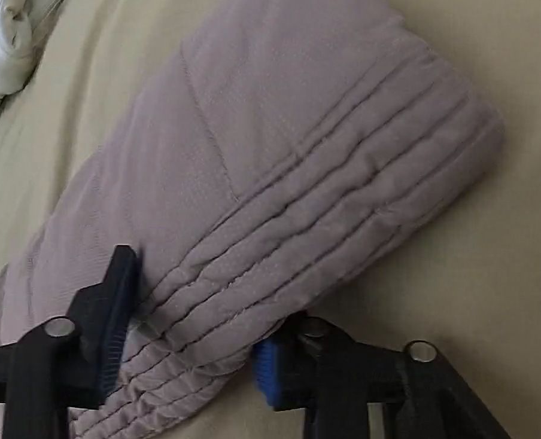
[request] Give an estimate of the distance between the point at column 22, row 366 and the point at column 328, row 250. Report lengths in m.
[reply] approx. 0.077 m
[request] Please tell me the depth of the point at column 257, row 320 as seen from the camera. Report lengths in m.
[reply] approx. 0.097 m
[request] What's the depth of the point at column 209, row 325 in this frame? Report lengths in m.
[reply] approx. 0.102 m
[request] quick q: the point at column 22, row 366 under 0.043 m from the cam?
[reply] no
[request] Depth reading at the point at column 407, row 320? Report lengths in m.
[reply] approx. 0.104 m
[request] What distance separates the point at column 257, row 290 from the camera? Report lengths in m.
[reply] approx. 0.097 m
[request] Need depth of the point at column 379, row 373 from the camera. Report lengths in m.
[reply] approx. 0.077 m
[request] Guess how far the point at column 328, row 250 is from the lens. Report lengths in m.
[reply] approx. 0.092 m
